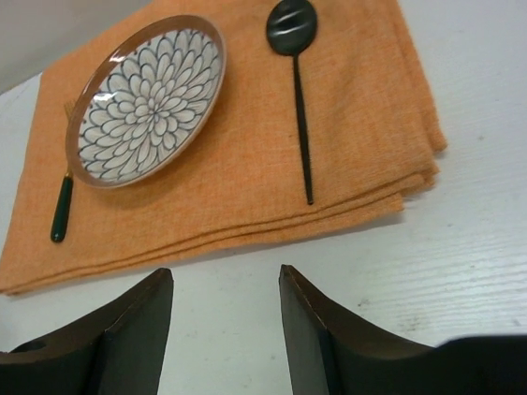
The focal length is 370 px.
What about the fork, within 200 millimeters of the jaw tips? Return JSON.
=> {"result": false}
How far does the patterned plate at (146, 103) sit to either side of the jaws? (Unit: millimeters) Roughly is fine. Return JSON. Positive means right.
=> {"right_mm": -96}
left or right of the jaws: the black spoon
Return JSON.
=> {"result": "right"}
